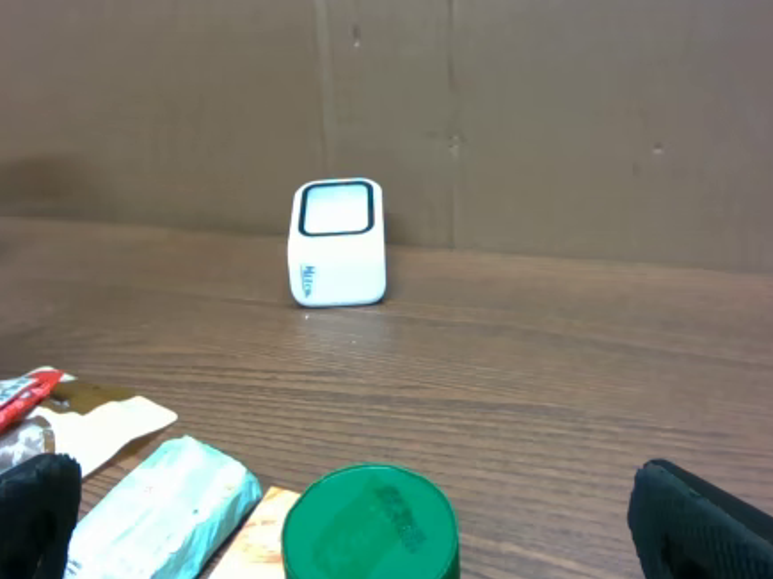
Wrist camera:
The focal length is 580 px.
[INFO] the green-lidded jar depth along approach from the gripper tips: 0.087 metres.
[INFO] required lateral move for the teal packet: Left.
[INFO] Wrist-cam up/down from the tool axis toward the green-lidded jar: Down.
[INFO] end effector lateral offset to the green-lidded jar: Right: 0.005 metres.
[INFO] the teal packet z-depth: 0.291 metres.
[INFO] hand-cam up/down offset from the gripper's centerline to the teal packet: Down: 0.167 metres.
